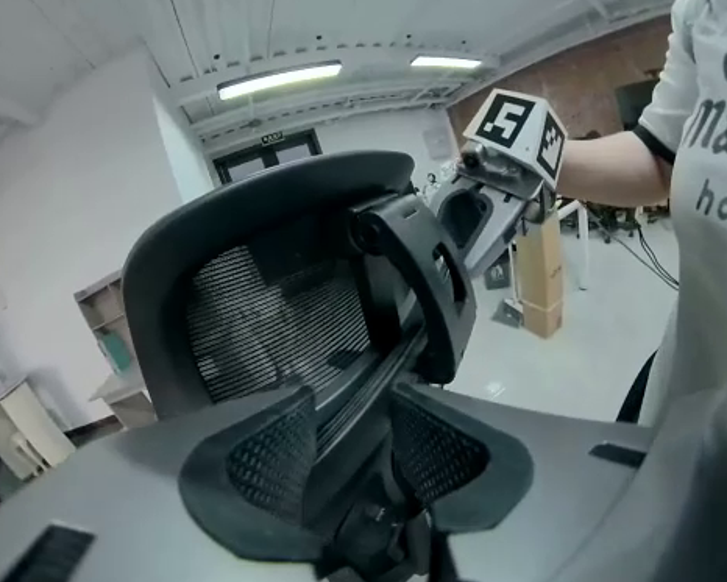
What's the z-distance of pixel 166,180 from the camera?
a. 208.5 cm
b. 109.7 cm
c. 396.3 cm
b
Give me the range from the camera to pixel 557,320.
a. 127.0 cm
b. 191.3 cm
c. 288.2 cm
a
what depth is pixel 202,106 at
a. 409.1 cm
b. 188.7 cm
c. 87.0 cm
b
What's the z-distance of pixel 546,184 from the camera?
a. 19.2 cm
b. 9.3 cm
a
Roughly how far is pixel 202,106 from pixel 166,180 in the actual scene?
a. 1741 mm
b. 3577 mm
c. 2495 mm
a
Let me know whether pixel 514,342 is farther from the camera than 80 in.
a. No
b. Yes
a
